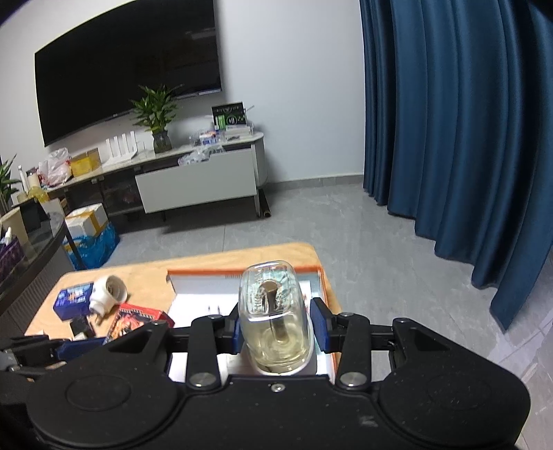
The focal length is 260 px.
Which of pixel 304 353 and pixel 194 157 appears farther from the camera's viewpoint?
pixel 194 157

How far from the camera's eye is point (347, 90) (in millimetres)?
1396

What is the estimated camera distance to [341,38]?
3.925 ft

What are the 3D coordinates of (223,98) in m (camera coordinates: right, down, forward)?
(-0.343, -0.897, 1.390)

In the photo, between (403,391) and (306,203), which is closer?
(403,391)

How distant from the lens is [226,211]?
5.143 ft

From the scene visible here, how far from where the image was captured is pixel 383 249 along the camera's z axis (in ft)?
3.617

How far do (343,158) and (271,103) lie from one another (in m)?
0.615

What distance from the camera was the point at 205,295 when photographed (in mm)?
376

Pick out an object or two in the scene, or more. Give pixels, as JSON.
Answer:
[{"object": "clear bottle", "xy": [274, 311]}]

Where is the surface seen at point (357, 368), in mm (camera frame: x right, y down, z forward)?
(21, 34, 62)

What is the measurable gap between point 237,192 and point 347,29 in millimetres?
1271

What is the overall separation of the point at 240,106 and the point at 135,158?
0.698 metres

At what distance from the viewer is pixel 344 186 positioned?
5.833 ft

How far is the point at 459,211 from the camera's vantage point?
2.814 ft

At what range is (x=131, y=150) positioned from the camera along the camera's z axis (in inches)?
54.98

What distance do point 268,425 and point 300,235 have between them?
4.035 ft

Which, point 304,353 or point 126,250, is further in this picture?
point 126,250
